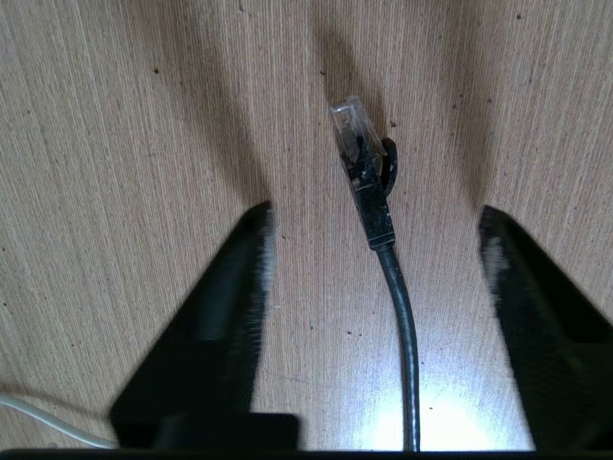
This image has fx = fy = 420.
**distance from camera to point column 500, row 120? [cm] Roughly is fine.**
around 11 centimeters

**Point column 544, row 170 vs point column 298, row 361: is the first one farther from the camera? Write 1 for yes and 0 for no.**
0

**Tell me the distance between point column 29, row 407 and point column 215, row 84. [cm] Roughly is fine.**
around 14 centimeters

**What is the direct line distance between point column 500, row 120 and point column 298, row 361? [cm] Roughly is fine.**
around 11 centimeters

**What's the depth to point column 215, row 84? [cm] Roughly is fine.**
around 11 centimeters

